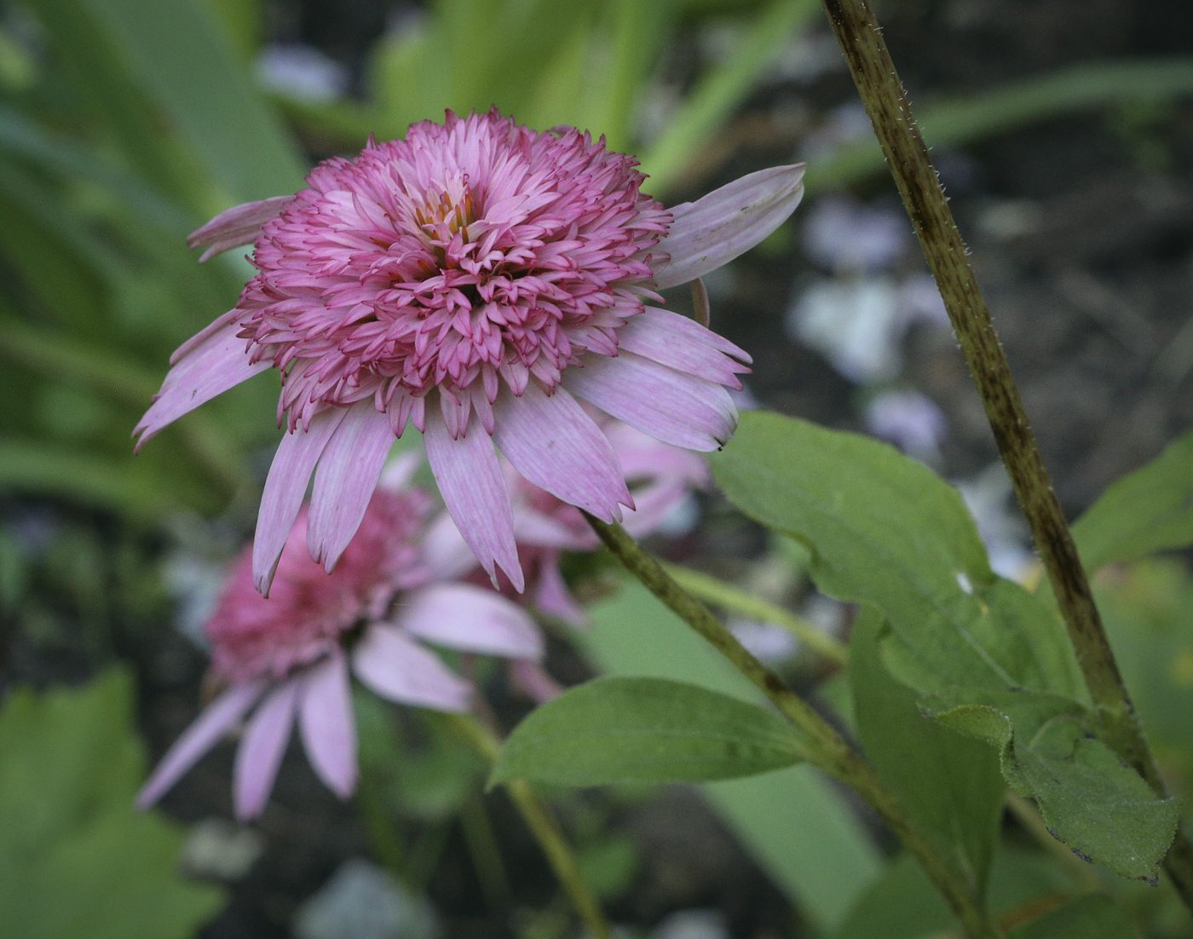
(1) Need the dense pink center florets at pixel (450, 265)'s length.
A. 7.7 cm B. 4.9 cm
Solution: B. 4.9 cm
